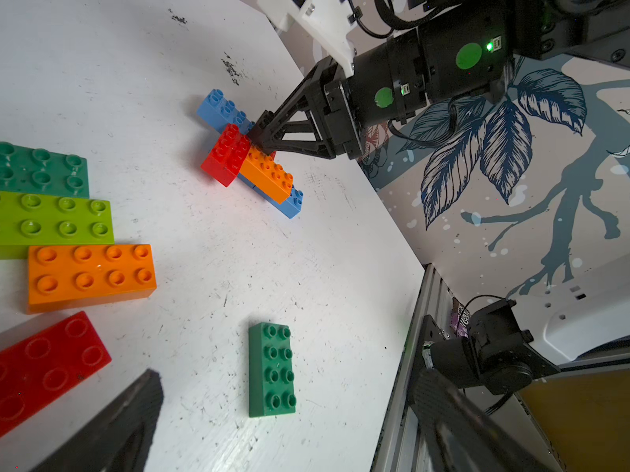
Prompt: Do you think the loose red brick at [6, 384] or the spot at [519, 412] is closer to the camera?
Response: the loose red brick at [6, 384]

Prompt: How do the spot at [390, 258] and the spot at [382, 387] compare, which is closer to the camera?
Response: the spot at [382, 387]

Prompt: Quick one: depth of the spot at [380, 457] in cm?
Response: about 29.0 cm

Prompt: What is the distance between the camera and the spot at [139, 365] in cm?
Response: about 16.2 cm

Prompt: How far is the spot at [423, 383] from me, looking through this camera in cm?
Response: about 9.7 cm

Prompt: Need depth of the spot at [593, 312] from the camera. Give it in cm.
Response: about 30.9 cm

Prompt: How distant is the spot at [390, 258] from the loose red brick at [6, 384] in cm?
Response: about 52.0 cm

